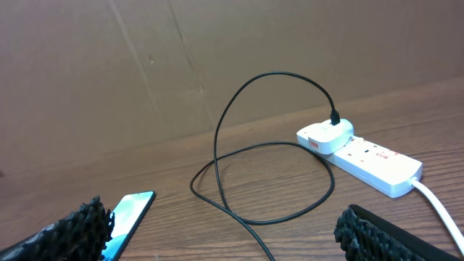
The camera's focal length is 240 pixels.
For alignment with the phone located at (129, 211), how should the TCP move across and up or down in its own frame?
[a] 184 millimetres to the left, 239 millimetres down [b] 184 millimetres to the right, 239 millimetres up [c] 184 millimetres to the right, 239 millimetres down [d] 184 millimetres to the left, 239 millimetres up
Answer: [a] 184 millimetres to the left, 239 millimetres down
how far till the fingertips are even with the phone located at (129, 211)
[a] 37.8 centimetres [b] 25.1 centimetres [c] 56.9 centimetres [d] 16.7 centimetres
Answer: [b] 25.1 centimetres
